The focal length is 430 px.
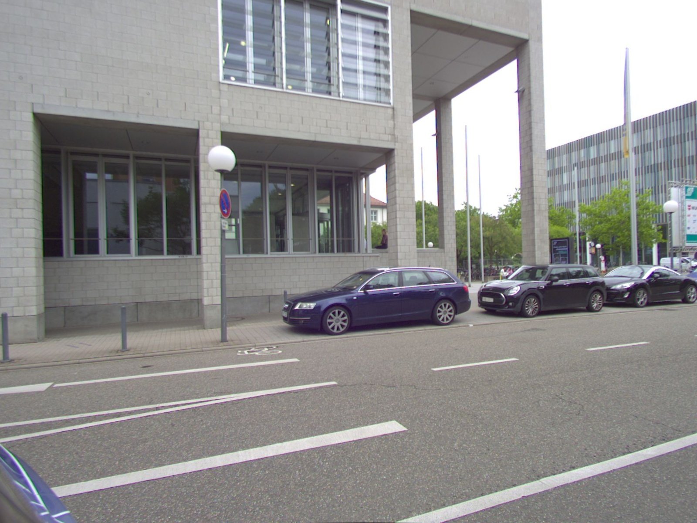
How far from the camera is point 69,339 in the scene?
10744 mm

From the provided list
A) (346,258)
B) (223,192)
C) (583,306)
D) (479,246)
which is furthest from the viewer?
(479,246)

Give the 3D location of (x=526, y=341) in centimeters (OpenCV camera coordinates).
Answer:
(359, 158, 860)

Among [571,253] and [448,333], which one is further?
[571,253]

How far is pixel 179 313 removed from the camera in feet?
42.3

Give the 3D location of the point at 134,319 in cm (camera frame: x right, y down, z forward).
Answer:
(-596, 157, 1248)

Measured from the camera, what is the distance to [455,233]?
20085 millimetres

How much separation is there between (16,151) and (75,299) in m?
4.13

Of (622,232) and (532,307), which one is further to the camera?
(622,232)

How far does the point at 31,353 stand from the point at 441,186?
16096mm

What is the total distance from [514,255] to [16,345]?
3858cm

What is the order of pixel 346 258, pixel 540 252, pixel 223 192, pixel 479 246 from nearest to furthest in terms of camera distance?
pixel 223 192
pixel 540 252
pixel 346 258
pixel 479 246

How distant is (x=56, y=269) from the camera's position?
466 inches

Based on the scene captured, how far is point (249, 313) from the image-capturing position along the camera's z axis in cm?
1362

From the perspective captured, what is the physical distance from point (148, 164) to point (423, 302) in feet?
29.7

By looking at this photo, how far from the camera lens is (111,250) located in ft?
44.0

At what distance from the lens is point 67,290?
39.2ft

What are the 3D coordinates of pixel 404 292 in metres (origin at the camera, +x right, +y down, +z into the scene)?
(1.34, 0.72, 10.32)

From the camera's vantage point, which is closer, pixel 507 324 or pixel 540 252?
pixel 507 324

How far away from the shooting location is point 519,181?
1523cm

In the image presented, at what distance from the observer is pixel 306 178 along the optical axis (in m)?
15.0

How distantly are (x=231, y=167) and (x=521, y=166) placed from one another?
10.6 m

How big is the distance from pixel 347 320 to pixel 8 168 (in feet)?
25.3
